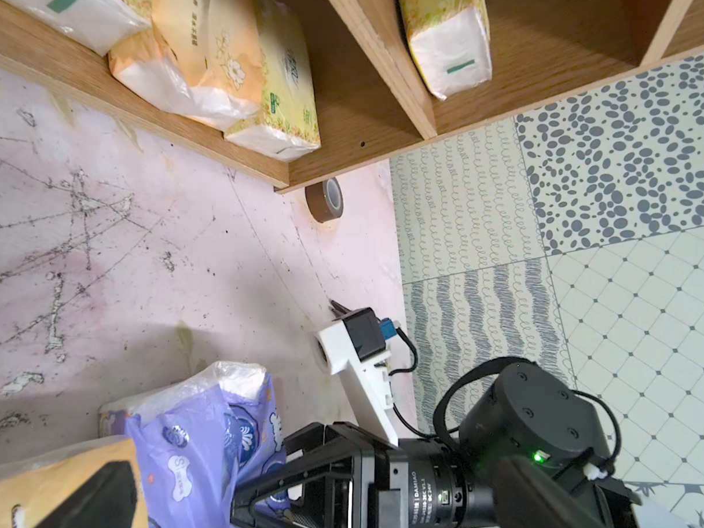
**What's farther from the viewpoint: the spot at pixel x=665, y=281 or the spot at pixel x=138, y=332? Answer in JSON.**
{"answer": "spot at pixel x=665, y=281"}

**what is distance of the spot at pixel x=427, y=459 to the camera
Report lengths in cm. Answer in JSON.**
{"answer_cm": 27}

**Which one is more distant from the lens: the spot at pixel x=7, y=311 or the spot at pixel x=450, y=310? Answer in JSON.**
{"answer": "spot at pixel x=450, y=310"}

**Checking: how far is the spot at pixel x=286, y=234 from my camera right now, in cm? Answer in JSON.**
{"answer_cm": 42}

**Let me know the depth of the spot at pixel x=57, y=101. Report lengths in cm. Answer in JSON.**
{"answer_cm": 21}

**What is the true 3D distance from the spot at pixel x=286, y=234 to the spot at pixel x=450, y=310, in cm? Answer in JSON.**
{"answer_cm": 50}

**how far between the spot at pixel x=427, y=459 and the spot at pixel x=57, y=101
Report lengths in cm. Answer in JSON.**
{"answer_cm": 31}

